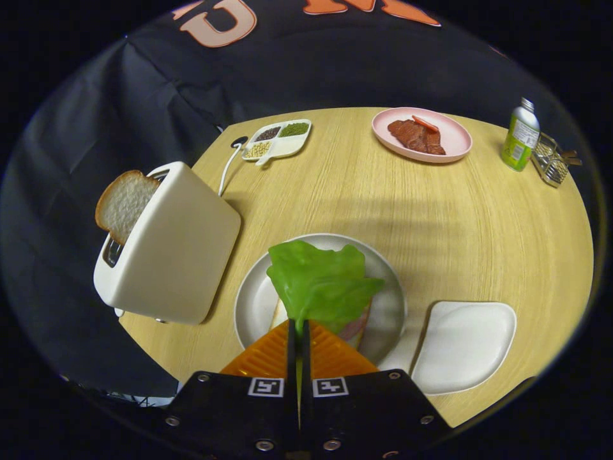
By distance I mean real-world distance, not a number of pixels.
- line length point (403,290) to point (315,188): 0.230 metres
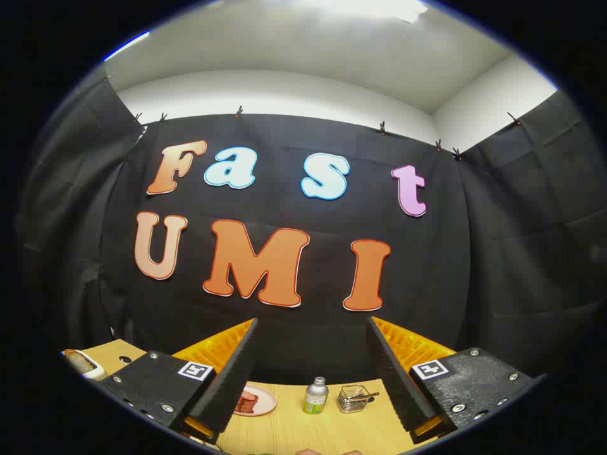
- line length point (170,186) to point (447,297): 1.384 metres
